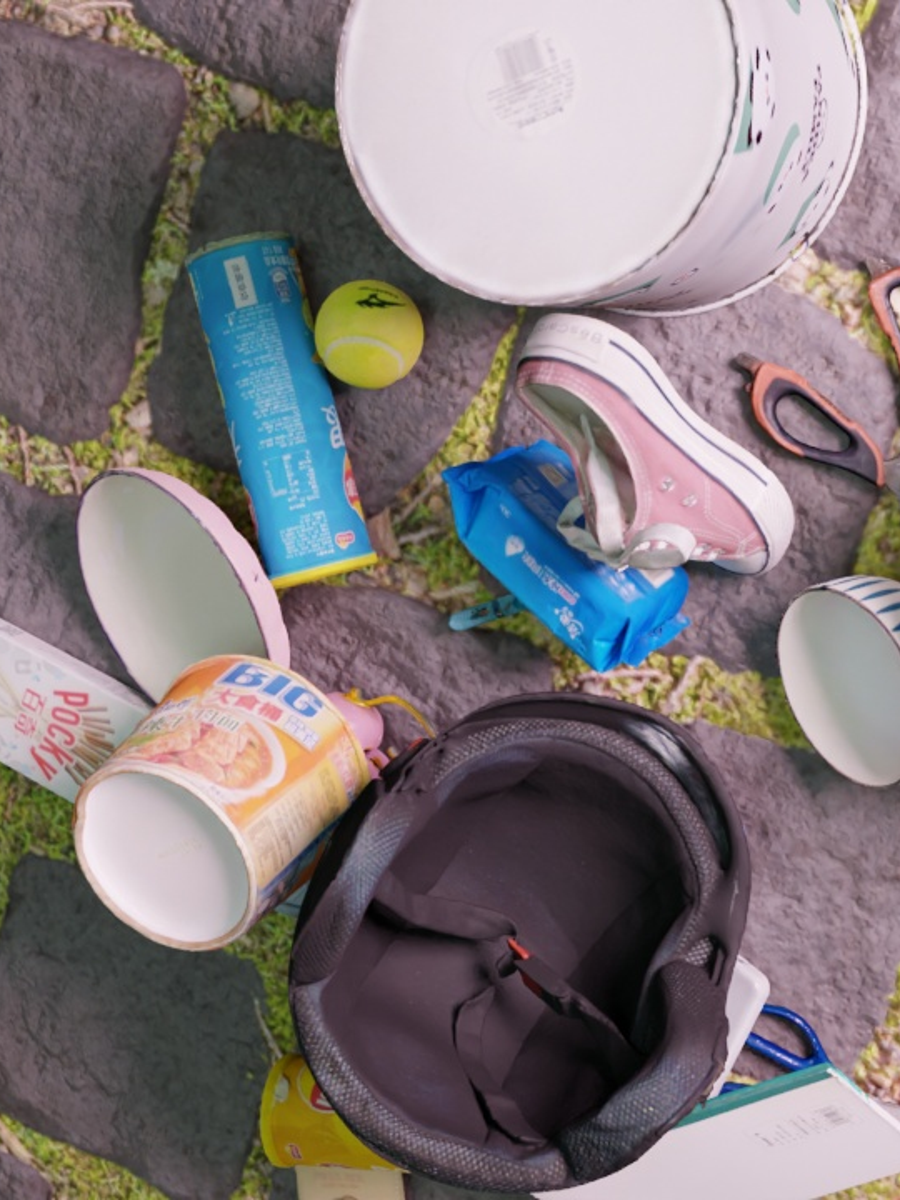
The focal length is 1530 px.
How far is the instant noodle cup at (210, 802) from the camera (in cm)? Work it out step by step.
Opposite edges: (300, 675), (131, 928)
Physical size ~ 17.5 cm
Size in the image = sqrt((300 - 131)**2 + (928 - 675)**2) = 304 px
Distance from the camera = focal length * physical size / size in the image = 1530 * 17.5 / 304 = 88.1 cm
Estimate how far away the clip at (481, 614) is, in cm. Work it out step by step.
Opposite edges: (448, 626), (520, 602)
Physical size ~ 4.7 cm
Size in the image = sqrt((520 - 448)**2 + (626 - 602)**2) = 76 px
Distance from the camera = focal length * physical size / size in the image = 1530 * 4.7 / 76 = 94.6 cm
